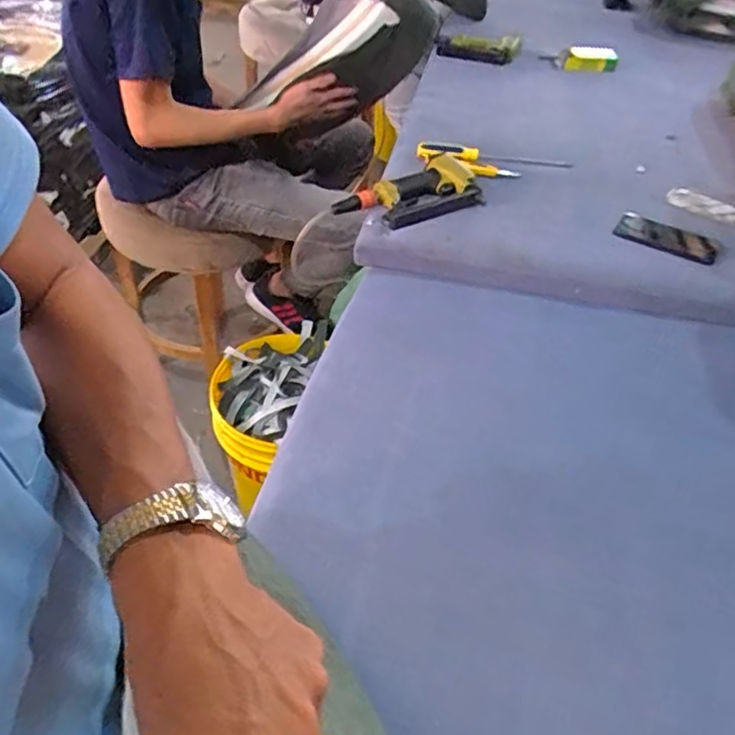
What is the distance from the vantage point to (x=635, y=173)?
118.4 centimetres

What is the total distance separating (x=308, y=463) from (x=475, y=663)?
0.269 metres

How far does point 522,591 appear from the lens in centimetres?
61.5

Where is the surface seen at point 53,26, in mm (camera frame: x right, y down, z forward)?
(-1016, -1105, 2030)

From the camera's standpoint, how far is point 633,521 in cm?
67.7

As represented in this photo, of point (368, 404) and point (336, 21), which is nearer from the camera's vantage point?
point (368, 404)

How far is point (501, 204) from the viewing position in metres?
1.067

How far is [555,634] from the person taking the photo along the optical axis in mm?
580

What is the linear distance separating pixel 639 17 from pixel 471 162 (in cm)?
138.8

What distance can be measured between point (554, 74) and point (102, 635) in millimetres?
1635

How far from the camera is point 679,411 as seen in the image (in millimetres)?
806

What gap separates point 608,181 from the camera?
3.653 ft

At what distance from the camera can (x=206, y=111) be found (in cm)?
119.2

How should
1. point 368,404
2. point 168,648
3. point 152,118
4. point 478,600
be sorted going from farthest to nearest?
1. point 152,118
2. point 368,404
3. point 478,600
4. point 168,648

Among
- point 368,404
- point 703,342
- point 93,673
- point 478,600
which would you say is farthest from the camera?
point 703,342

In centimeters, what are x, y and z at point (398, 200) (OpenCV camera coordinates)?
(5.2, -27.8, 104.6)

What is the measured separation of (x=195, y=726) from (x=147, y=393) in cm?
16.8

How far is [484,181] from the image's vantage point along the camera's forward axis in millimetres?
1140

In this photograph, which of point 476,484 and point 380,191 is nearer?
point 476,484

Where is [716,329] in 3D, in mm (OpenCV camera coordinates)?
(499, -54, 897)

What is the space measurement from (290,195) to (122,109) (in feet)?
1.142

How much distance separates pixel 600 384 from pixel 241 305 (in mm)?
1412

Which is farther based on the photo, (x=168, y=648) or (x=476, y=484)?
(x=476, y=484)
